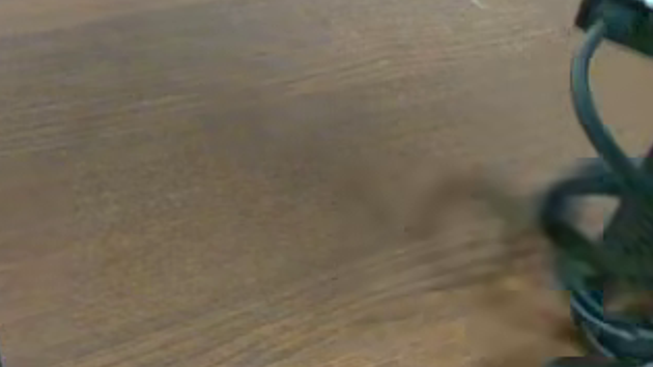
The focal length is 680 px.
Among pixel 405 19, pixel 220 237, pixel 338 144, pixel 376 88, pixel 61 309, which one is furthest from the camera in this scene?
pixel 405 19

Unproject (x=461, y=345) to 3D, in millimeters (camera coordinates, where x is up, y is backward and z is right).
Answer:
(-92, -393, 78)

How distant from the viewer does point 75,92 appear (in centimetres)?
45.4

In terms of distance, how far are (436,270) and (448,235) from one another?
0.026 metres

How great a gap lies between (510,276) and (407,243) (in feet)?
0.219

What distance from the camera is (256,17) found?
0.507 meters

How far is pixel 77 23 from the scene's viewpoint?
48.5 centimetres

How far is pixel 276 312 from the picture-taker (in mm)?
391

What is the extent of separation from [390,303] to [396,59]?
0.631 ft

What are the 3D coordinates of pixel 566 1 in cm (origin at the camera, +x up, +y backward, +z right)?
(15.4, -55.5, 20.4)

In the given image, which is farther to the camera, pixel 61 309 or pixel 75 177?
pixel 75 177

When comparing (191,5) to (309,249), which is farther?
(191,5)

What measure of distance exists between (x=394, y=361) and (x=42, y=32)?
33.2cm

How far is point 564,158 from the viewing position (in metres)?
0.469

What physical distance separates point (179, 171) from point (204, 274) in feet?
0.240

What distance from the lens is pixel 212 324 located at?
1.257 ft

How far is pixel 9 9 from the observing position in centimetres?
48.5

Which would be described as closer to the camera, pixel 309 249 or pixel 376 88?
pixel 309 249

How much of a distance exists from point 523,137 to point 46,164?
32.0 centimetres

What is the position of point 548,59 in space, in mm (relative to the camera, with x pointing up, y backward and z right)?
(97, -518, 174)

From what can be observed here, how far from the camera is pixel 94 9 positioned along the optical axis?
494 millimetres

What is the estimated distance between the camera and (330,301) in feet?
1.304

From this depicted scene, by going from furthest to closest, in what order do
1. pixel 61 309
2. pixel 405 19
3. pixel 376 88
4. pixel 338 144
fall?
pixel 405 19
pixel 376 88
pixel 338 144
pixel 61 309
